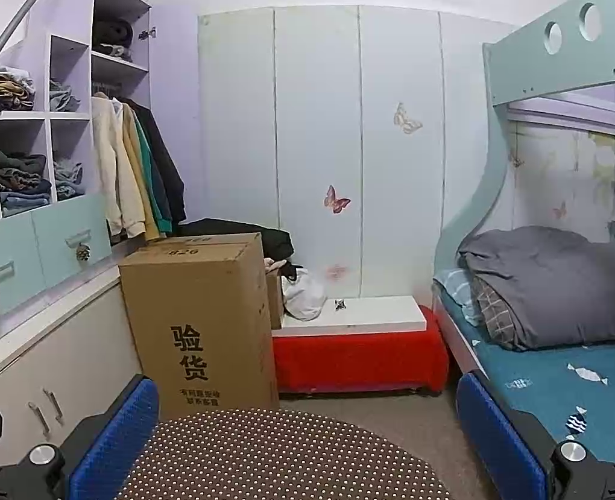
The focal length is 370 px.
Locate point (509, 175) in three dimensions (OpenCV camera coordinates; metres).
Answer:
(1.014, -0.387, 1.657)

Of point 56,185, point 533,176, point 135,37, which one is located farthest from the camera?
point 533,176

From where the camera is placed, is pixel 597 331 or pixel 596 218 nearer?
pixel 597 331

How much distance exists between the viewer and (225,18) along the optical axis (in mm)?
1556

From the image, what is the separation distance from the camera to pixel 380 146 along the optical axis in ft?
5.527

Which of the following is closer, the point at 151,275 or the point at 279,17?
the point at 151,275

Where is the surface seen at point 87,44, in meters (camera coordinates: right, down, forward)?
(-0.810, -0.778, 1.047)

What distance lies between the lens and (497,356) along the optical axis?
115.7 cm

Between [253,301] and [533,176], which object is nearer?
[253,301]

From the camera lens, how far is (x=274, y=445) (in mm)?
513

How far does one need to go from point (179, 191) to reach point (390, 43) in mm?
1205

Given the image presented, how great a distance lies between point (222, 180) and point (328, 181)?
0.513 meters

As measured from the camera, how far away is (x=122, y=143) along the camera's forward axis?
1244 mm

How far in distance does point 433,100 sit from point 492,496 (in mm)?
1701

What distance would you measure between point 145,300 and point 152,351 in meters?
0.201

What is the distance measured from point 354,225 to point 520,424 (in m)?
1.733

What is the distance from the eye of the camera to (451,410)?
149.6cm

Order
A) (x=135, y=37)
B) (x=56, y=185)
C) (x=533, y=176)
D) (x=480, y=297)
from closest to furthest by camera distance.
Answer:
1. (x=56, y=185)
2. (x=480, y=297)
3. (x=135, y=37)
4. (x=533, y=176)

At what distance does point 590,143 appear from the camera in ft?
5.069

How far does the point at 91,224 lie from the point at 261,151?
877 millimetres

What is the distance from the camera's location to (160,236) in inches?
54.02

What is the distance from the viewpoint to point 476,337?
1.313 m

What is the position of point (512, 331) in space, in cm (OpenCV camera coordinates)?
(72.6, 27.9, 115.2)
